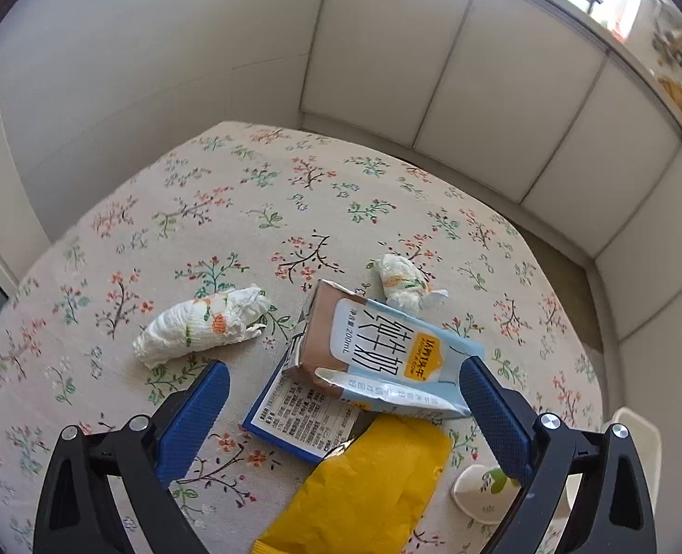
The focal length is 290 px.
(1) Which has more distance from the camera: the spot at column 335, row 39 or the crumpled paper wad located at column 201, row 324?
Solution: The spot at column 335, row 39
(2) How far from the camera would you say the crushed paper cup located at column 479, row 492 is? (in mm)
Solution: 120 millimetres
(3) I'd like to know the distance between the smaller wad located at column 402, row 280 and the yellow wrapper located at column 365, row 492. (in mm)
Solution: 145 millimetres
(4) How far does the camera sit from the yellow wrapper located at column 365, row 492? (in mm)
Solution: 122 millimetres
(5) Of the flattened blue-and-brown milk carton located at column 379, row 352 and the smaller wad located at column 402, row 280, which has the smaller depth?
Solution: The flattened blue-and-brown milk carton
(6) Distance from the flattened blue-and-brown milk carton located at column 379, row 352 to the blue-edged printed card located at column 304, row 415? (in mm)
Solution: 55 millimetres
